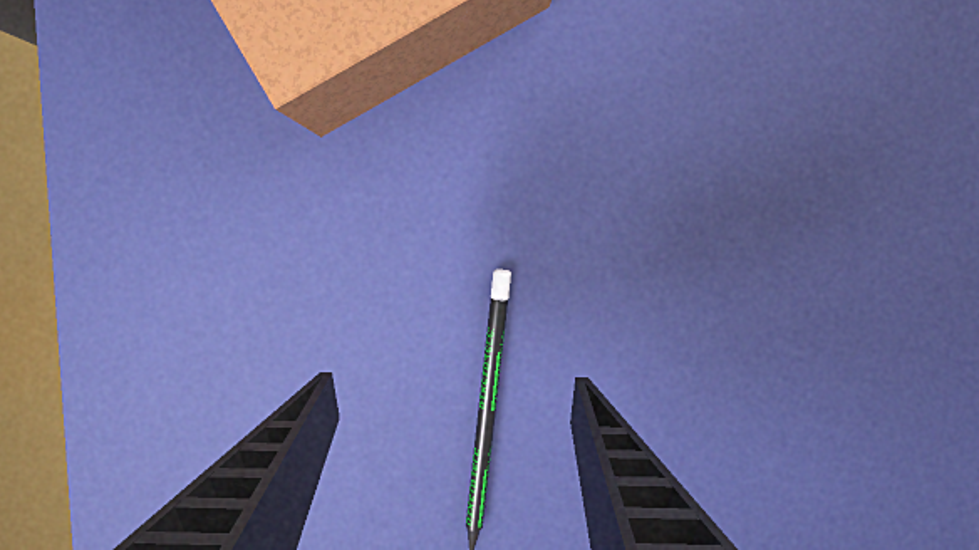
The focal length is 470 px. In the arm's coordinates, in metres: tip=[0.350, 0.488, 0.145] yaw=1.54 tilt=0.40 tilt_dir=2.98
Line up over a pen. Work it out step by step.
Pen: pixel (486, 404)
Spot straight below the gripper: (457, 334)
Offset right in the image: about 0.014 m
Offset up in the image: about -0.030 m
Image right, in the arm's axes = (cos(yaw), sin(yaw)) = (cos(1.54), sin(1.54)) = (0.031, 1.000)
Image up, in the arm's axes = (-sin(yaw), cos(yaw)) = (-1.000, 0.031)
Move = offset right * image right + offset up * image up = 0.014 * (0.031, 1.000) + (-0.030) * (-1.000, 0.031) = (0.030, 0.013) m
Target = tip + move = (0.350, 0.488) + (0.030, 0.013) = (0.380, 0.501) m
Distance to move = sqrt(0.030^2 + 0.013^2) = 0.033 m
Lined up to begin with (within 0.02 m)? 0.033 >= 0.02, so no
